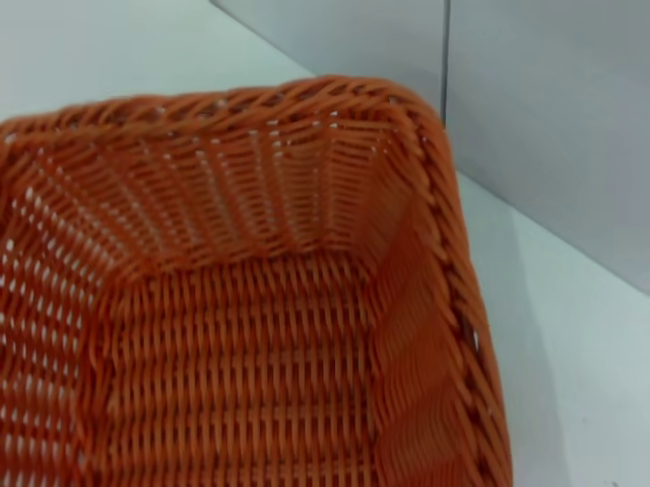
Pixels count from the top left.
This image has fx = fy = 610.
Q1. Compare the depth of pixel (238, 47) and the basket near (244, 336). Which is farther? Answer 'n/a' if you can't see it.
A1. pixel (238, 47)

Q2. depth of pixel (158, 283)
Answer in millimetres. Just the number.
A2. 333

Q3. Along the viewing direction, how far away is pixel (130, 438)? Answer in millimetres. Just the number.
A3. 295

